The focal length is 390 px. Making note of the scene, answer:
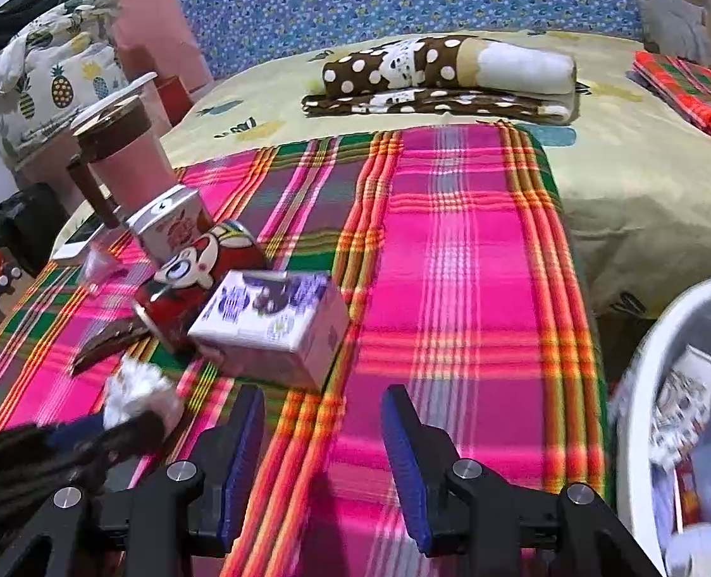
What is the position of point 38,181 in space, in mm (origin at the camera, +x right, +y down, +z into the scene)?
(-1027, -370, 940)

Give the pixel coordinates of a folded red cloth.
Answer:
[700, 97]

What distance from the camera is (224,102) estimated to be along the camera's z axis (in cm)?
102.6

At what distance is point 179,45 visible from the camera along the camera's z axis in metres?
1.24

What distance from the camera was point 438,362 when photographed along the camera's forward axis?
0.626 ft

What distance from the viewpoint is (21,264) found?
2.940 feet

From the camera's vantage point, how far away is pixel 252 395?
0.11m

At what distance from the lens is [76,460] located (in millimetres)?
122

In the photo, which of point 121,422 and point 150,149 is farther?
point 150,149

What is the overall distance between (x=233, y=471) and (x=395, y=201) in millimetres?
253

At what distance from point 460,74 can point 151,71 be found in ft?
4.59

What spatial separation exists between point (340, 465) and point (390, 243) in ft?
0.50

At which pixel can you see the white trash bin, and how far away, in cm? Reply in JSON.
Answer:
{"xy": [637, 387], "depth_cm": 14.5}

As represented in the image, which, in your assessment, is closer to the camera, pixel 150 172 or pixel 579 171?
pixel 150 172

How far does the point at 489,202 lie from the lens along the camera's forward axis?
0.28 meters

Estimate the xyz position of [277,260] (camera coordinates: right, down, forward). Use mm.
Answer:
(-57, -21, 283)

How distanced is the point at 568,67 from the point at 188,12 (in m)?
1.38

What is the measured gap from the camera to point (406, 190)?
1.012 feet

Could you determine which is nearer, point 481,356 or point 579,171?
point 481,356
